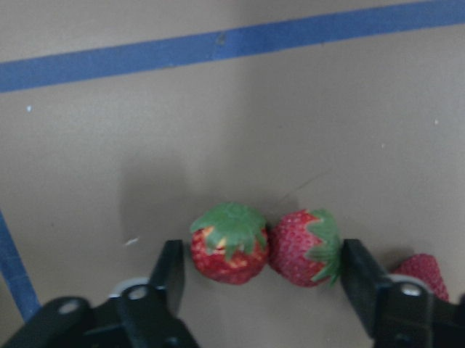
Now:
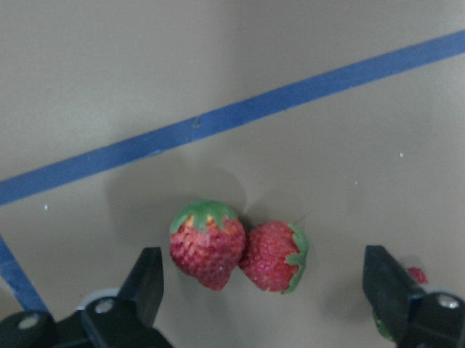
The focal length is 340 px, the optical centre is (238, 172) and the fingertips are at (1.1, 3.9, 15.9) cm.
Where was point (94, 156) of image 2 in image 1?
[96, 57]
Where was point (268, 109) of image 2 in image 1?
[304, 39]
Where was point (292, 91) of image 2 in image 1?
[332, 22]
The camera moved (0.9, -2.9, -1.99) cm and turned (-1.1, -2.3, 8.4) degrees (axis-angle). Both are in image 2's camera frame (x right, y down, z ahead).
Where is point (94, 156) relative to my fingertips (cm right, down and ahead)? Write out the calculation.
In image 1: (96, 57)
Lens distortion: small
Without the rotation = (96, 57) rotated by (1.1, 2.3, -8.4) degrees = (95, 73)
Parallax in y = 73 - 156 = -83 px
Pixels from centre = 73 - 172 = -99 px
Depth = (focal length * move down - pixels from centre * move ahead) / parallax = (340 * (-2.9) - (-99) * (-1.99)) / (-83) = (-986 - 197.01) / (-83) = -1183.01 / (-83) = 14.3 cm
Right of the camera = (x - centre x) * depth / focal length = (94 - 238) * 14.3 / 340 = -6.1 cm
Down from the camera = (y - centre y) * depth / focal length = (156 - 172) * 14.3 / 340 = -0.7 cm
Offset = (right, down, depth) - fingertips = (-6.1, -0.7, 14.3) - (1.1, 3.9, 15.9) = (-7.2, -4.6, -1.6) cm
Between the fingers? no
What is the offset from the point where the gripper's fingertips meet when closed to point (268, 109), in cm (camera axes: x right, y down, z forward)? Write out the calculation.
In image 1: (304, 39)
Lens distortion: small
Without the rotation = (304, 39) rotated by (1.1, 2.3, -8.4) degrees = (298, 21)
Parallax in y = 21 - 109 = -88 px
Pixels from centre = 21 - 172 = -151 px
Depth = (focal length * move down - pixels from centre * move ahead) / parallax = (340 * (-2.9) - (-151) * (-1.99)) / (-88) = (-986 - 300.49) / (-88) = -1286.49 / (-88) = 14.6 cm
Right of the camera = (x - centre x) * depth / focal length = (268 - 238) * 14.6 / 340 = 1.3 cm
Down from the camera = (y - centre y) * depth / focal length = (109 - 172) * 14.6 / 340 = -2.7 cm
Offset = (right, down, depth) - fingertips = (1.3, -2.7, 14.6) - (1.1, 3.9, 15.9) = (0.2, -6.6, -1.3) cm
Between the fingers? no
